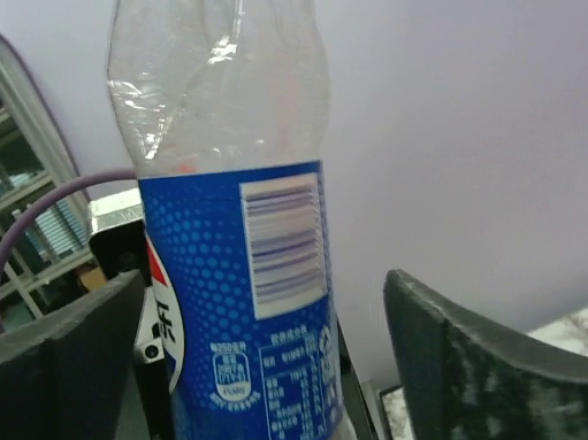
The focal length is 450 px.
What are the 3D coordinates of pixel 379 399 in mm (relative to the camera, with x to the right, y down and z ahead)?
(154, 326, 819)

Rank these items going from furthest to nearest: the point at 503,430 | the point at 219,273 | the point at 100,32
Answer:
the point at 100,32, the point at 219,273, the point at 503,430

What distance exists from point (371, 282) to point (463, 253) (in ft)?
0.55

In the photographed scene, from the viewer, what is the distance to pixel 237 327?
0.12 metres

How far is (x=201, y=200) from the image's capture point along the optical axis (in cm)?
11.8

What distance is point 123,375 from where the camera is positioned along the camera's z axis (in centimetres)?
12.1

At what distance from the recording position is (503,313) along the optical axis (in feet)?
2.71

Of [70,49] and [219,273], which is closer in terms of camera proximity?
[219,273]

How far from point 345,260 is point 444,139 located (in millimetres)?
265

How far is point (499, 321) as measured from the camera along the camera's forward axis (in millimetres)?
828

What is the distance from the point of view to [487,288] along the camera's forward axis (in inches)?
32.08

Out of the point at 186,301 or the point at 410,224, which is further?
the point at 410,224

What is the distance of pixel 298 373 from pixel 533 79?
768 mm

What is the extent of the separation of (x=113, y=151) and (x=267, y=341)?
722mm

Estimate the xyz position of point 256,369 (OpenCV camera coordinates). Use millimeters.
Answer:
(-10, 40, 120)

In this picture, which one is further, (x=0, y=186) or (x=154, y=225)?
(x=0, y=186)

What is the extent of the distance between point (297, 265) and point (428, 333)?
37 millimetres

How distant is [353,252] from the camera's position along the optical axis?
80.5 centimetres

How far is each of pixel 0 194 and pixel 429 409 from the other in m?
2.96

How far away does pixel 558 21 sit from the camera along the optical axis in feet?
2.33

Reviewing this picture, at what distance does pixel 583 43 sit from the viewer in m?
0.72

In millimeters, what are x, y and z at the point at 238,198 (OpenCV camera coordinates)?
(-14, -6, 117)

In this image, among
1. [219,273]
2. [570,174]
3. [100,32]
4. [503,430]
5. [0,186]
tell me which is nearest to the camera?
[503,430]
